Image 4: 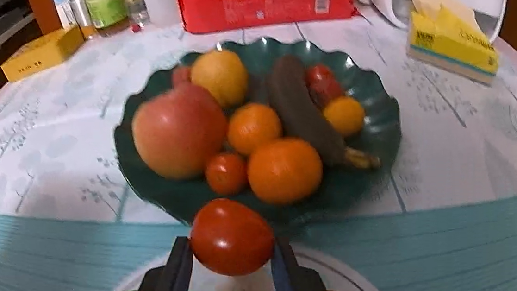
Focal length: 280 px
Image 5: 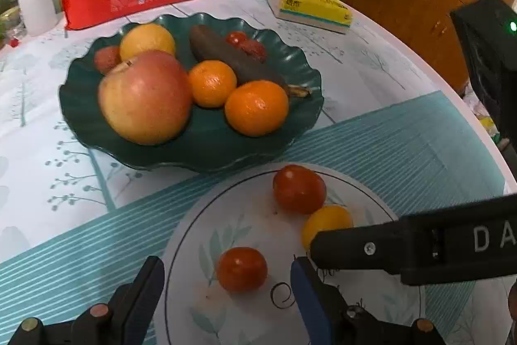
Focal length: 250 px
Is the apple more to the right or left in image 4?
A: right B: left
B
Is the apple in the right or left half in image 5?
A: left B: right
A
